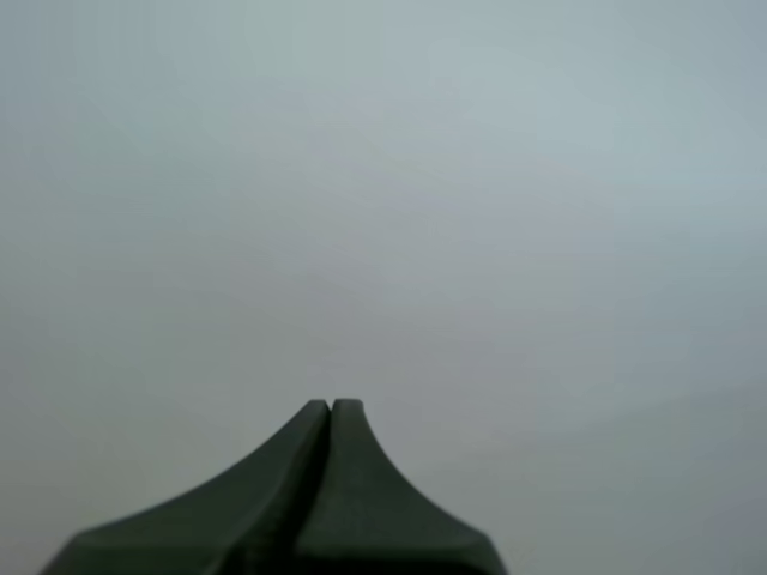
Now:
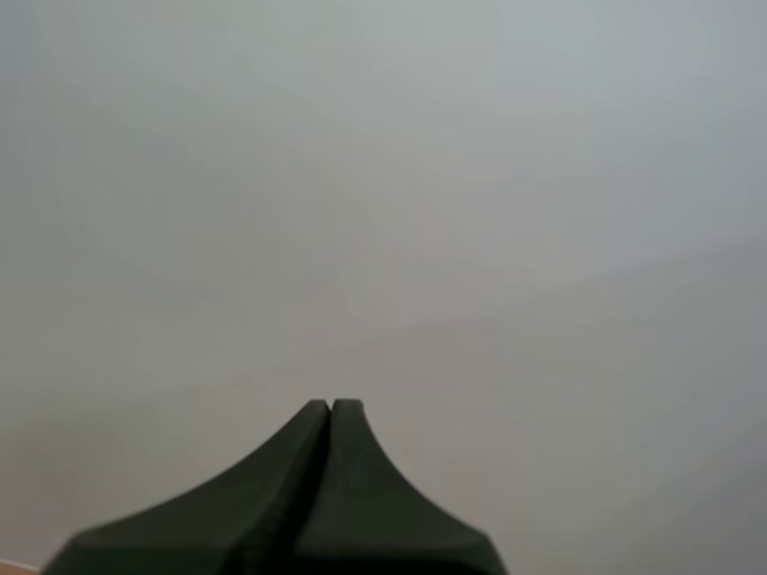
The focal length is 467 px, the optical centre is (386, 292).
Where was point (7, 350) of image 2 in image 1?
[55, 493]
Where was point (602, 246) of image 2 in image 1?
[578, 401]
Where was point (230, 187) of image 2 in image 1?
[256, 357]
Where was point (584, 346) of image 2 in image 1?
[571, 490]
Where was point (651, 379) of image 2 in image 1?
[638, 520]
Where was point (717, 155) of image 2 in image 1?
[670, 324]
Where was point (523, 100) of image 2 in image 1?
[500, 284]
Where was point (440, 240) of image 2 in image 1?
[435, 398]
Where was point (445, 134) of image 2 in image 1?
[436, 313]
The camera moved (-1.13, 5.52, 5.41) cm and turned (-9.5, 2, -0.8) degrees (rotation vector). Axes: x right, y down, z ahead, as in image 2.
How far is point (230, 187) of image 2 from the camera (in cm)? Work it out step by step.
In image 1: (256, 357)
Lens distortion: small
With the camera's turn undone = (256, 357) rotated by (9.5, -2, 0.8) degrees = (239, 277)
Parallax in y = 277 − 187 = 90 px
Pixels from centre = 277 − 292 = -15 px
Depth = (focal length × move down − pixels from centre × move ahead) ÷ parallax = (467 × 5.52 − (-15) × 5.41) ÷ 90 = (2577.84 − (-81.15)) ÷ 90 = 2658.99 ÷ 90 = 29.5 cm
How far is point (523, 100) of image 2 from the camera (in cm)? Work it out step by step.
In image 1: (500, 284)
Lens distortion: small
With the camera's turn undone = (500, 284) rotated by (9.5, -2, 0.8) degrees = (485, 207)
Parallax in y = 207 − 100 = 107 px
Pixels from centre = 207 − 292 = -85 px
Depth = (focal length × move down − pixels from centre × move ahead) ÷ parallax = (467 × 5.52 − (-85) × 5.41) ÷ 107 = (2577.84 − (-459.85)) ÷ 107 = 3037.69 ÷ 107 = 28.4 cm
